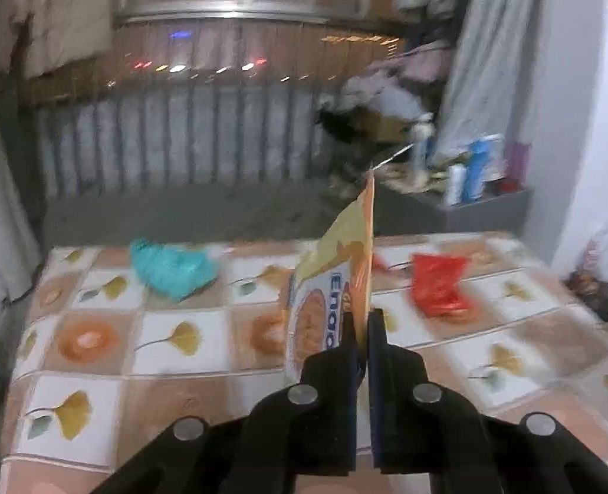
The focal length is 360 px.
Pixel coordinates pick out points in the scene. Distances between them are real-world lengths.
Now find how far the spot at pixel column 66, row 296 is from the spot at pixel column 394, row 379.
Going straight from the spot at pixel column 394, row 379 to the spot at pixel column 66, row 296 covers 433 millimeters.
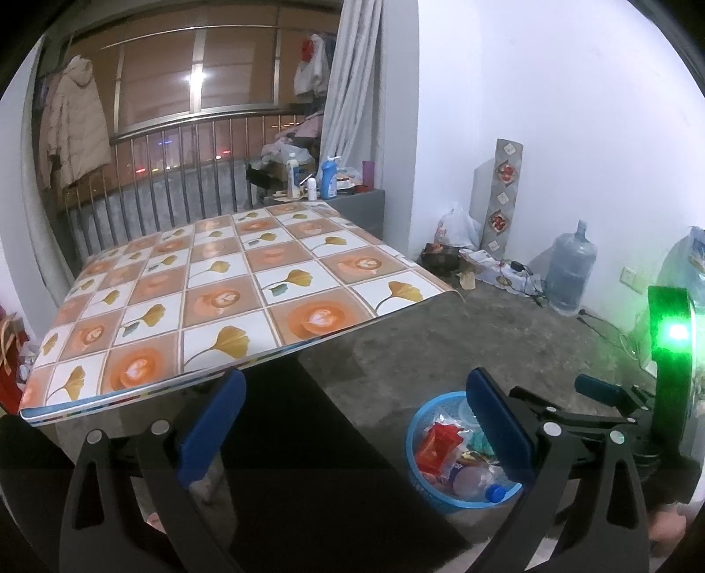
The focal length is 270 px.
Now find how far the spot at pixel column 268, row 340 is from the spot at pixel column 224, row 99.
Going straight from the spot at pixel column 224, row 99 to the spot at pixel column 268, row 340 covers 2597 millimeters.
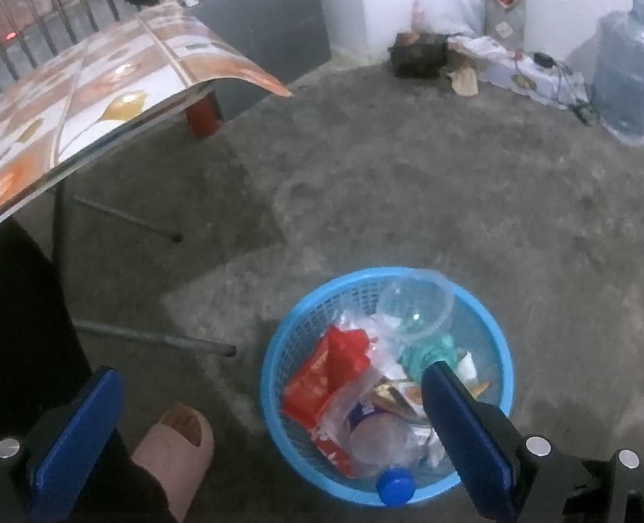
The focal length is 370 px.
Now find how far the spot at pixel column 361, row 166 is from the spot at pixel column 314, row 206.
Going straight from the spot at pixel column 314, row 206 to the spot at pixel column 361, row 166 covers 168 millimeters.
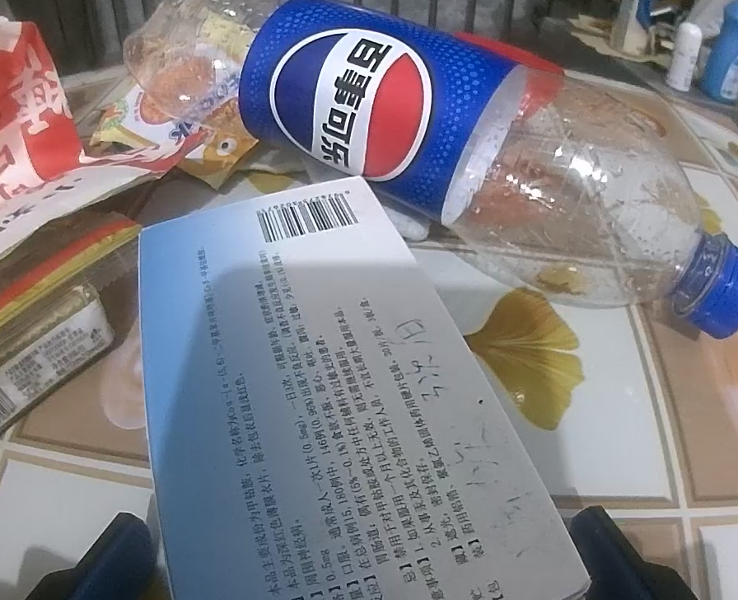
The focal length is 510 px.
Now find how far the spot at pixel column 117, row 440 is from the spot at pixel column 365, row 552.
Going straight from the spot at pixel column 365, row 552 to the spot at pixel column 117, row 440 covers 96 millimeters.
